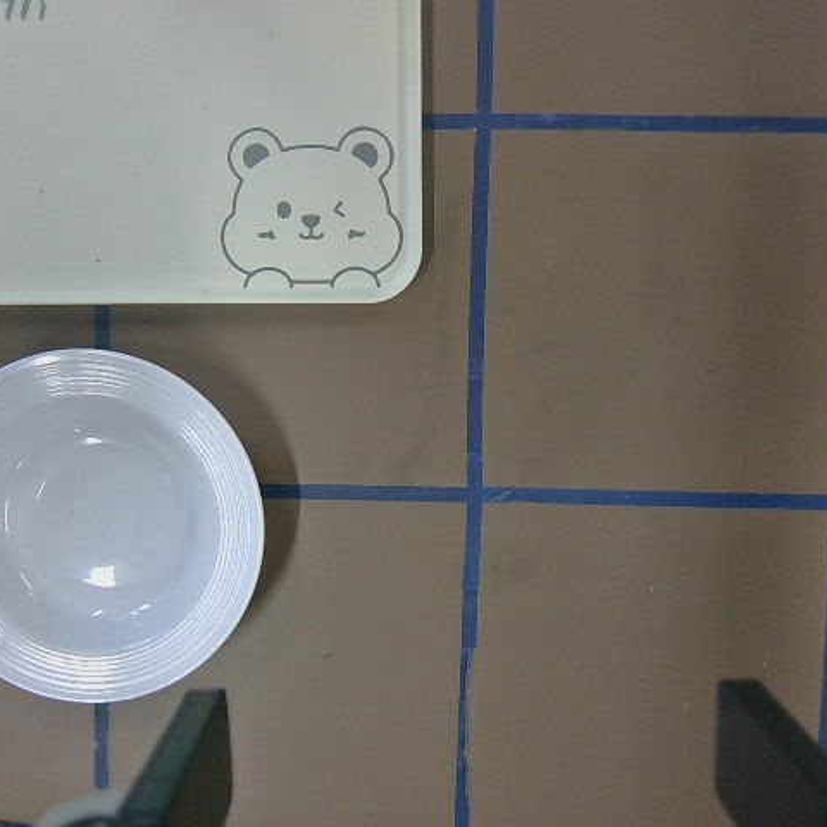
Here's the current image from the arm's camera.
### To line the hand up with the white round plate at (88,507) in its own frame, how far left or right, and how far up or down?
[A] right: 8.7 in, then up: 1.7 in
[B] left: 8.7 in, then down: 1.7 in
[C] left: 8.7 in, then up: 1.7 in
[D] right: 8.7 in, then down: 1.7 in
B

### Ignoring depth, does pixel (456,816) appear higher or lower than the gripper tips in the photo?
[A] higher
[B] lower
B

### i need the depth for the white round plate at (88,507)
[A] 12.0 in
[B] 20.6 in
B

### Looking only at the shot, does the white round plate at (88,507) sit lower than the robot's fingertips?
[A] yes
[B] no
B

